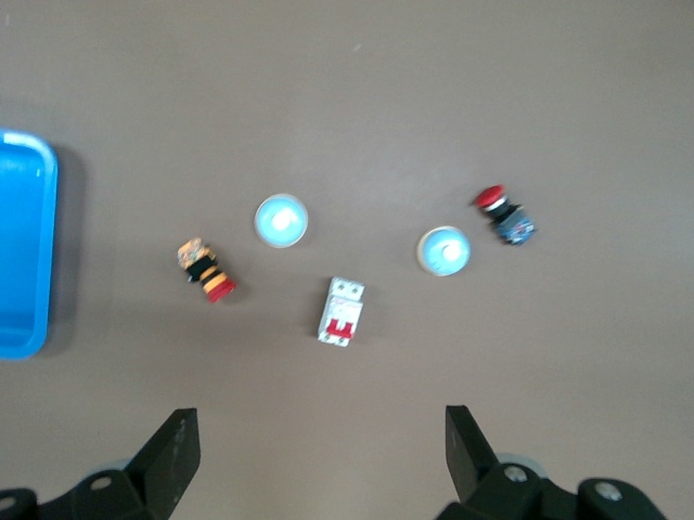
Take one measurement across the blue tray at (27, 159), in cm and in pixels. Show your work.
Real span ≈ 25.6 cm
Edge pixels: (29, 134), (29, 355)
Apparent span = 355 − 134 = 221 px
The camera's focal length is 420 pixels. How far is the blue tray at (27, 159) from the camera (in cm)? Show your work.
Depth = focal length × real span / apparent span = 420 × 25.6 / 221 = 48.7 cm
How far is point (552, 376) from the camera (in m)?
0.59
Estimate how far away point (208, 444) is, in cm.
55.6
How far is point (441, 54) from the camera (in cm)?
52.8
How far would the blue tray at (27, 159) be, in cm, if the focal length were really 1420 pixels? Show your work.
Depth = focal length × real span / apparent span = 1420 × 25.6 / 221 = 164.5 cm
